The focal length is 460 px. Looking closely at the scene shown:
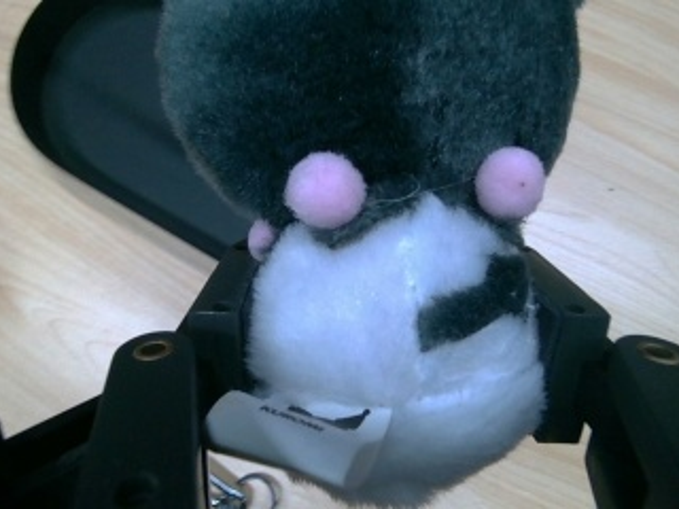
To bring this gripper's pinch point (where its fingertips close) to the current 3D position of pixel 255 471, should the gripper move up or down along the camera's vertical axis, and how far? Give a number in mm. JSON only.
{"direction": "down", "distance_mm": 123}

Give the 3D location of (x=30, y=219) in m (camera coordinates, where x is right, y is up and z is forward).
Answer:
(-0.211, 0.024, 0.311)

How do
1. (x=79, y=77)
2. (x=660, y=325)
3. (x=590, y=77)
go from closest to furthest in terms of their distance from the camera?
(x=660, y=325) < (x=590, y=77) < (x=79, y=77)

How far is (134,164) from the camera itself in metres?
0.31

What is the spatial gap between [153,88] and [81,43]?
0.217ft

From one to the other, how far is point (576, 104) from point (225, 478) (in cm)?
32.2

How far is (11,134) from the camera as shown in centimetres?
32.1

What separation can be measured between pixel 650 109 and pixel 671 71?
0.03 m

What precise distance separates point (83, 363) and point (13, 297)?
0.07 meters

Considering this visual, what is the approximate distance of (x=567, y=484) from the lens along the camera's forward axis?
263mm

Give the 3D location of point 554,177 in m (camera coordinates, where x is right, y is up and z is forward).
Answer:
(0.136, 0.049, 0.290)

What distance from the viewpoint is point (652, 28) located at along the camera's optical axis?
0.30 m

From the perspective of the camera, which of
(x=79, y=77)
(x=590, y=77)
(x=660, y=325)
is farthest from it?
(x=79, y=77)

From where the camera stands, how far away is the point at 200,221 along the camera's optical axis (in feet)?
0.99

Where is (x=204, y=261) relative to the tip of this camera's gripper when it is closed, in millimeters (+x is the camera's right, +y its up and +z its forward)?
(-96, 4, 185)

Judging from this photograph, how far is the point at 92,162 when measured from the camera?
1.027 ft

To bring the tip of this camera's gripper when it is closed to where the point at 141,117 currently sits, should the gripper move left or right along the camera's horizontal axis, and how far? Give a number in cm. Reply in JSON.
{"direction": "left", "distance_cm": 14.4}

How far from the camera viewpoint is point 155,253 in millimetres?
301

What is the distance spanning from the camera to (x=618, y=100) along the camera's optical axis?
295mm

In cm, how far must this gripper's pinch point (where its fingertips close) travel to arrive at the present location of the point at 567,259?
21.4

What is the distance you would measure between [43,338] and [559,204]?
1.123 ft

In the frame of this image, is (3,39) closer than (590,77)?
No

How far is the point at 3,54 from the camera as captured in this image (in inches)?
12.99

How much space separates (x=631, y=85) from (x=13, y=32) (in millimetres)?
430

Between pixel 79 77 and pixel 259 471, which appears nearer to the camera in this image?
pixel 259 471

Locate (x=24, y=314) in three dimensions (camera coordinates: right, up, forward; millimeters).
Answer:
(-209, -40, 302)

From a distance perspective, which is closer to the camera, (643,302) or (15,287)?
(643,302)
